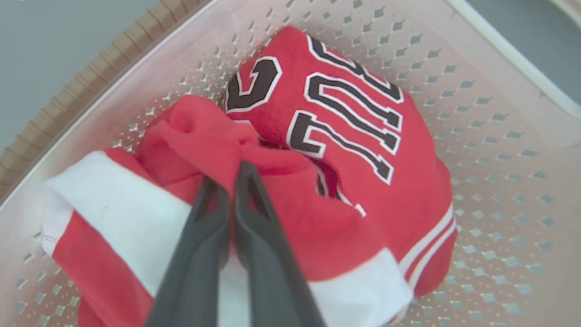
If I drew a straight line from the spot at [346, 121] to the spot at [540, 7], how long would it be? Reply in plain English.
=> ~30.9 cm
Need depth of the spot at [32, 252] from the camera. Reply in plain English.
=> 14.5 cm from the camera.
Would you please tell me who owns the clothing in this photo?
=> Sorry, I can't tell from the photo.
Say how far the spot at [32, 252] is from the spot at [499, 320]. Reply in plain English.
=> 23.4 cm or so.
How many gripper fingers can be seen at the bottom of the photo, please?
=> Two gripper fingers can be seen.
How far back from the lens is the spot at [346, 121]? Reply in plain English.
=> Estimated at 16.2 cm.
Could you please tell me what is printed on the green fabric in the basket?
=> The fabric is actually red and white rather than green, and it has black lettering outlined in white.
